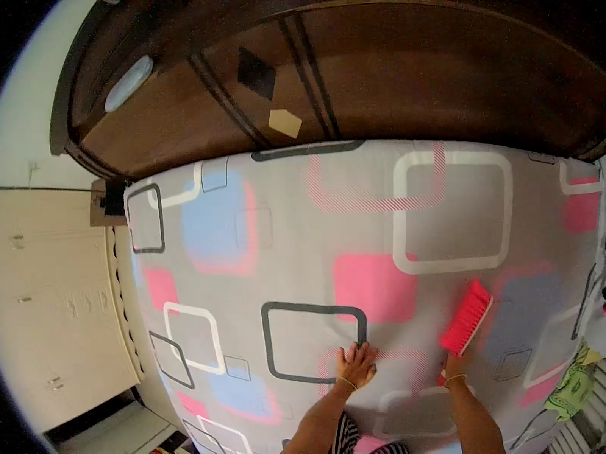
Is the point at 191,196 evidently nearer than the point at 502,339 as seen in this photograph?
No

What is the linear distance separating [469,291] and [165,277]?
928 mm

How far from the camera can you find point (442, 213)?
0.426 meters

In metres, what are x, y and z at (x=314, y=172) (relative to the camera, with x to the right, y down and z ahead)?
(0.025, -0.122, 0.513)

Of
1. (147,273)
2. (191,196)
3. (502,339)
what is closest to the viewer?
(502,339)

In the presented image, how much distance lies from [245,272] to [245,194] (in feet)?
0.681

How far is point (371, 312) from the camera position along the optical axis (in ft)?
1.652

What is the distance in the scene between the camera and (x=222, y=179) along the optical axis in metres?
0.587

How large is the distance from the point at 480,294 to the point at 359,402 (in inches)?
17.69

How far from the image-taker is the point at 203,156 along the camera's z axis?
59.2cm

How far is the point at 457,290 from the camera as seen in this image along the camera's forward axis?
1.358 feet

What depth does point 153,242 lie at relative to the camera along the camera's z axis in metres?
0.731

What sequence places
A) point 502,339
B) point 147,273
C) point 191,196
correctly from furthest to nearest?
1. point 147,273
2. point 191,196
3. point 502,339

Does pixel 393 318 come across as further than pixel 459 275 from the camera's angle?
Yes

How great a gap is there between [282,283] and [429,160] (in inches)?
17.65

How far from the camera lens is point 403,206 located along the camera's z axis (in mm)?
452

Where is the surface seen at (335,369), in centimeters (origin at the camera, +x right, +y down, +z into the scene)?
(8.0, 38.7, 54.2)

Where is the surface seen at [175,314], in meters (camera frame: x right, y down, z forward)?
(-0.473, 0.310, 0.710)

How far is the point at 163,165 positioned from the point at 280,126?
0.444 metres

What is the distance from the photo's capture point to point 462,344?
0.402 meters

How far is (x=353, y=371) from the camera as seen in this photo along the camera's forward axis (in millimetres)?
527

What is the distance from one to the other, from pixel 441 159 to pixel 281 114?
34.7cm

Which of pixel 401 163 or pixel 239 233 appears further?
pixel 239 233
